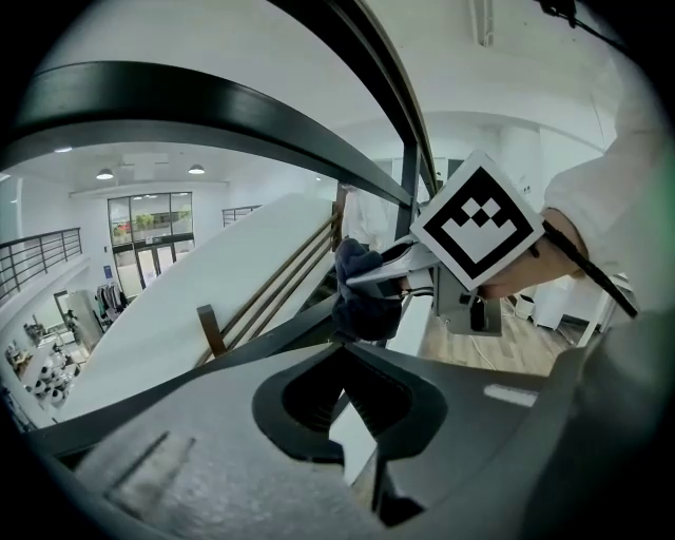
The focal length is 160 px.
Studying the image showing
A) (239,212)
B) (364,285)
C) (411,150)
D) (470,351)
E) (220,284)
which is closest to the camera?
(364,285)

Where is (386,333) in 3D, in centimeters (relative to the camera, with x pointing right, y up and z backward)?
(6.7, -9.9, -22.0)

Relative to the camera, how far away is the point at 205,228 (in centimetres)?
543.2

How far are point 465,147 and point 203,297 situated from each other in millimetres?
4900

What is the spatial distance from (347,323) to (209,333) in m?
1.611

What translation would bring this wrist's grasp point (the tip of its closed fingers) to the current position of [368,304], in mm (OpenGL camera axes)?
(27, 5, -90)

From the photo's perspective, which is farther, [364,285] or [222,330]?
[222,330]

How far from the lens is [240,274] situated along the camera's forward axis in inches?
56.22

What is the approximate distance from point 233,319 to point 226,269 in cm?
51.1

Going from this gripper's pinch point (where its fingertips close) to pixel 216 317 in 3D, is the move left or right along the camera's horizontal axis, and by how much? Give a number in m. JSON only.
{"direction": "left", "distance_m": 1.199}

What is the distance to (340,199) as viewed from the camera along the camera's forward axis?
7.645ft

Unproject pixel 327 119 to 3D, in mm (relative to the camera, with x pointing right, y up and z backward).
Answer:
(-218, 2369, -2045)

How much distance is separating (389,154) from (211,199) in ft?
22.444

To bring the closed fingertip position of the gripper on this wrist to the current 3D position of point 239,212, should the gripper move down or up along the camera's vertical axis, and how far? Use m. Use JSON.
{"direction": "up", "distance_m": 1.882}

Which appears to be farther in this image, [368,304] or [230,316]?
[230,316]

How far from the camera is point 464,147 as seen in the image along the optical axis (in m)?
2.388

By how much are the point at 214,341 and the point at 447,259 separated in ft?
5.920

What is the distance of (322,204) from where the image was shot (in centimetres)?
213.5

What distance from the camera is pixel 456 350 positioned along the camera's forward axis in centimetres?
81.3

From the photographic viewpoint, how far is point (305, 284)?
6.963ft

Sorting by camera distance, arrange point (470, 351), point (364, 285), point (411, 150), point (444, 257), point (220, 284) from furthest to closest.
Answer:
point (220, 284)
point (470, 351)
point (411, 150)
point (364, 285)
point (444, 257)

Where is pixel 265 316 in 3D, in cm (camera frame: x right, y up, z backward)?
(-87.3, -58.5, -170.3)

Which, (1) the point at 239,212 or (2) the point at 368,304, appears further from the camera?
(1) the point at 239,212

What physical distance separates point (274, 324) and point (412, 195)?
1.961m

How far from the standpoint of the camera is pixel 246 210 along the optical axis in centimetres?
445.2

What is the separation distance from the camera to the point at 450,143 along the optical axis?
8.253 feet

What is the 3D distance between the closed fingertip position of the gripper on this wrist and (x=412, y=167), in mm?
426
